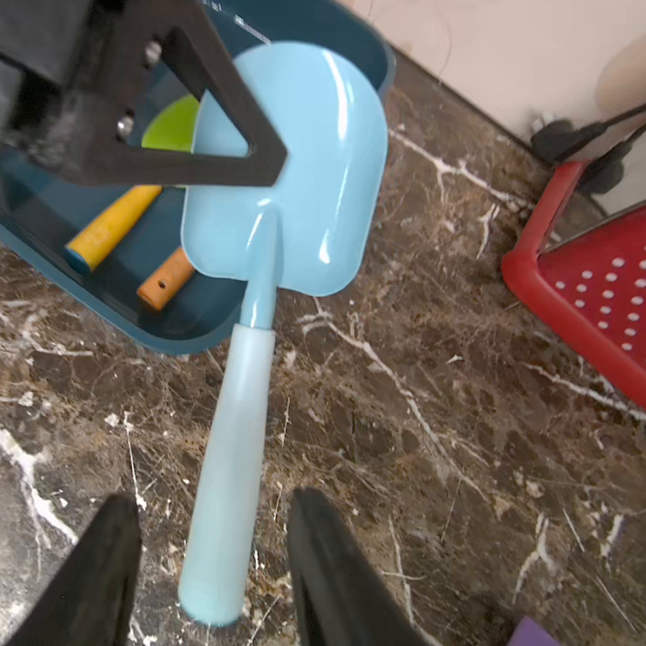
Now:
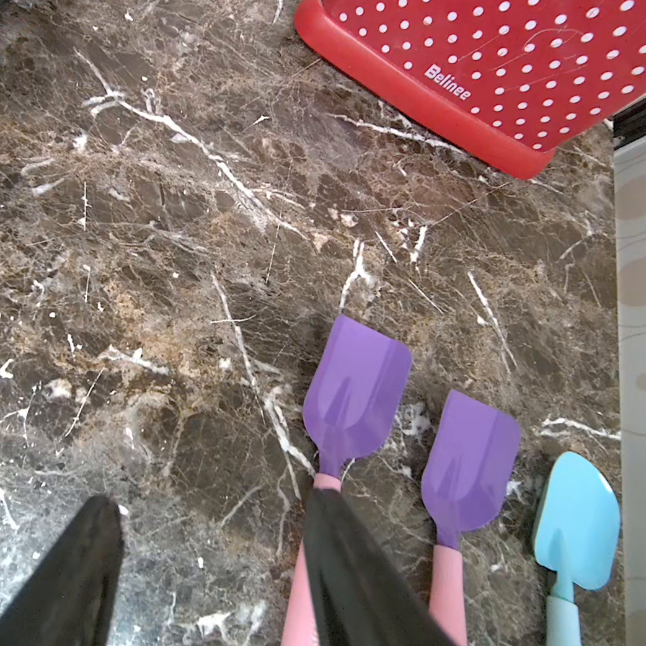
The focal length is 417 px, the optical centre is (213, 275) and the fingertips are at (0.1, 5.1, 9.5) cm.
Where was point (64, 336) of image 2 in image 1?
[252, 552]
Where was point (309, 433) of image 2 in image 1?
out of view
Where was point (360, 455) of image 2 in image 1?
out of view
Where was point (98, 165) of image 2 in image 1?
[301, 382]
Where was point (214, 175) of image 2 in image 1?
[403, 411]
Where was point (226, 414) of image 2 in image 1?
out of view
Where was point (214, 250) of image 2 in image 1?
[394, 493]
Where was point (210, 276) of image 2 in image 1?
[387, 520]
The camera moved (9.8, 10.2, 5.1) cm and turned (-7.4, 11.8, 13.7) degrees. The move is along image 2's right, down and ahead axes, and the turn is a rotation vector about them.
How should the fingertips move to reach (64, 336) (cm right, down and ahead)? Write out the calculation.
Match in image 1: (252, 552)
Lens distortion: small
Corrected for the turn = (252, 552) rotated by (7.4, -11.8, -13.7) degrees = (220, 472)
Disparity in x = 220 - 64 = 156 px
Pixels from centre = 220 - 213 = 7 px
Depth = (focal length * move right - pixels from centre * move ahead) / disparity = (417 * 9.8 - 7 * 5.1) / 156 = (4086.6 - 35.7) / 156 = 4050.9 / 156 = 26.0 cm
Right of the camera ~ -9.3 cm
Down from the camera ~ 3.6 cm
From the fingertips = (right, down, depth) - fingertips = (-9.3, 3.6, 26.0) - (0.1, 5.1, 9.5) = (-9.4, -1.5, 16.5) cm
Would the fingertips close on that exact spot? no
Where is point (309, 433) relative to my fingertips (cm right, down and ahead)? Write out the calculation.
Match in image 1: out of view, so can't triangulate
Estimated depth ~ 28.9 cm
Right of the camera ~ 6.6 cm
Down from the camera ~ 10.3 cm
From the fingertips = (right, down, depth) - fingertips = (6.6, 10.3, 28.9) - (0.1, 5.1, 9.5) = (6.5, 5.2, 19.4) cm
Would the fingertips close on that exact spot? no
